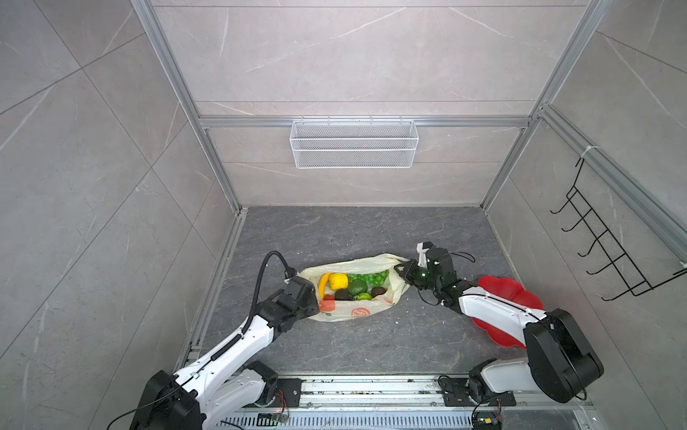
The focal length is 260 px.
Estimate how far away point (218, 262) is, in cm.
109.8
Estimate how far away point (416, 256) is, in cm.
105.6
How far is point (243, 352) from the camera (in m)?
0.50
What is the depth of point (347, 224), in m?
1.17
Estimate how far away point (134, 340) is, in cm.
68.8
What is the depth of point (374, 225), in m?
1.16
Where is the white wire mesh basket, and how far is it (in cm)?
(373, 147), 90.2 cm
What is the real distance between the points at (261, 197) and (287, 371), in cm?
76.1
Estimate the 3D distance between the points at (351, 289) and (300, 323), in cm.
20.7
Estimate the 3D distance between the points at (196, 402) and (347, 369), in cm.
48.5
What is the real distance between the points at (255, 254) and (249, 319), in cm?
55.6
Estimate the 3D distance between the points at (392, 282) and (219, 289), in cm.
64.5
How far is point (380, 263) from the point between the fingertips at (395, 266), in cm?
5.6
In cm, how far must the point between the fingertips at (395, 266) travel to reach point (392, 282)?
6.9
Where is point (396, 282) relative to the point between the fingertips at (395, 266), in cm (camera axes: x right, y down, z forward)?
-0.4, 4.2, -5.4
